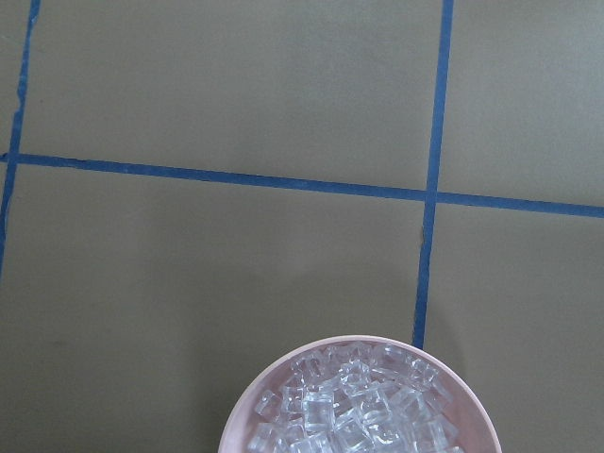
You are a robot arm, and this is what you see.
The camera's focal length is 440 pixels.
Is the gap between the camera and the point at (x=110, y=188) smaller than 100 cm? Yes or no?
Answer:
yes
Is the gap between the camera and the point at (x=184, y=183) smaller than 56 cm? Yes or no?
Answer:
yes
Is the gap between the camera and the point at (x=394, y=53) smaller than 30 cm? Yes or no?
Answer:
no
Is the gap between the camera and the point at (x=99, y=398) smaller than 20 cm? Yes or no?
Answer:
no
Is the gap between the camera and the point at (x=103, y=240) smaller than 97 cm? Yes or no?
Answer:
yes
